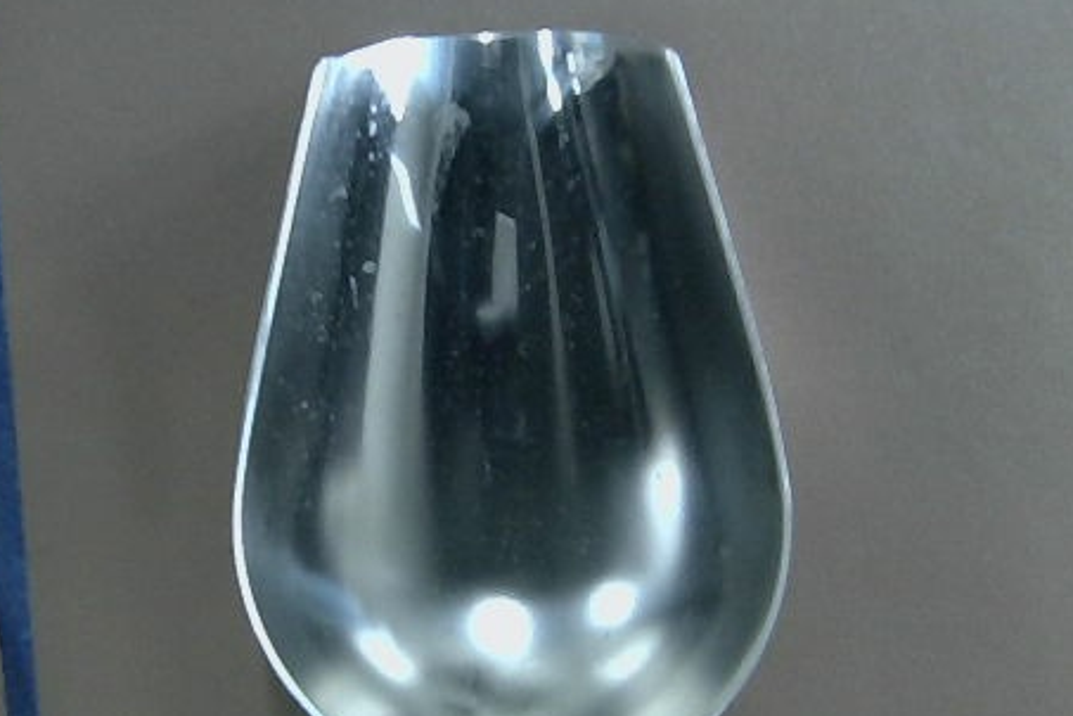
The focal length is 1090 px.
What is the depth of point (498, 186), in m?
0.217
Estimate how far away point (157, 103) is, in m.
0.240
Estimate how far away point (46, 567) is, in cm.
24.4
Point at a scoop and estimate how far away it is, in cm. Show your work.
Position in the image: (515, 508)
Edge pixels: (238, 493), (787, 493)
Apparent size = 787 - 238 = 549 px
Real size ≈ 10.4 cm
Distance = focal length · real size / apparent size = 1090 · 10.4 / 549 = 20.6 cm
